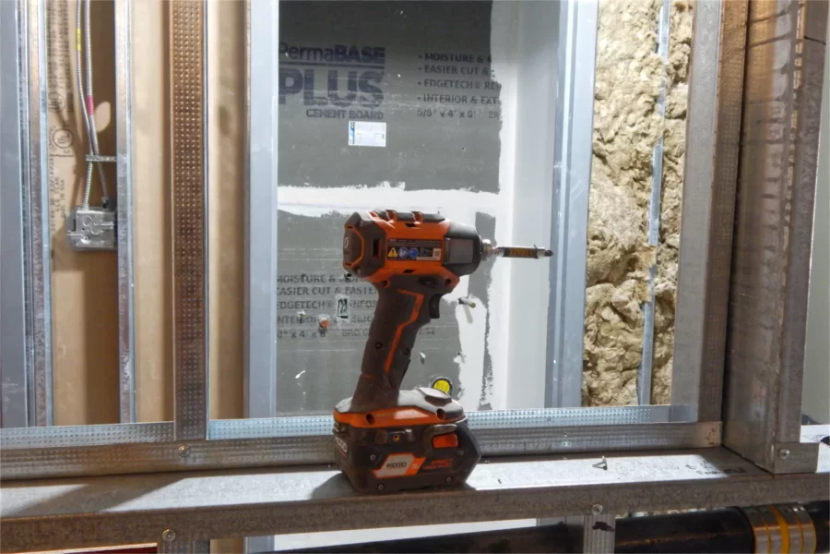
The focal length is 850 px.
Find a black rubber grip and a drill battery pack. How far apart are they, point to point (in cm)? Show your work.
Black rubber grip: at (396, 336), depth: about 70.2 cm
Drill battery pack: at (406, 442), depth: about 69.4 cm
Difference in the image plane: about 8.6 cm
Depth difference = 70.2 - 69.4 = 0.8 cm
Distance = sqrt(difference in the image plane^2 + depth difference^2) = sqrt(8.6^2 + 0.8^2) = 8.6 cm
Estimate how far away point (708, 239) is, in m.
0.802
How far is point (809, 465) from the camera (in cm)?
76.9
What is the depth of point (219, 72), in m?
0.890
